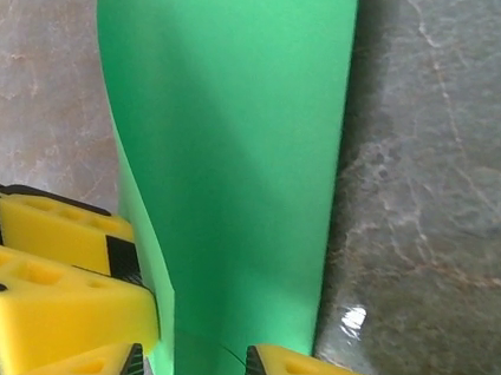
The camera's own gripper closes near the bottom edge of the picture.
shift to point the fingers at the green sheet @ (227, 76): 0.8 cm to the right; 4.9 cm up
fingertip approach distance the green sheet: 4.4 cm
